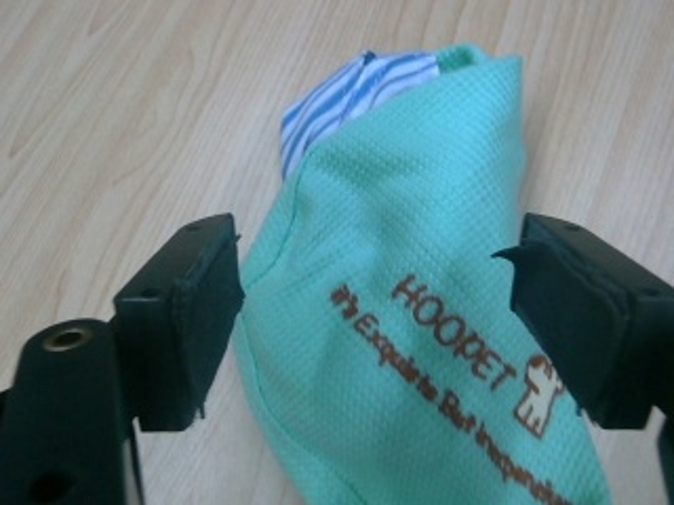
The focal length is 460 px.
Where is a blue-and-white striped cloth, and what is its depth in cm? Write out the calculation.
Location: (373, 78)
Opposite edges: (283, 142), (416, 53)
Size in pixels = √((416 - 283)² + (142 - 53)²) = 160 px
Actual size ≈ 6.1 cm
Distance = focal length × actual size / size in pixels = 460 × 6.1 / 160 = 17.5 cm
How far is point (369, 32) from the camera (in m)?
0.211
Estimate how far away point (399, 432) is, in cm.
13.0
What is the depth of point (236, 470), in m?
0.165
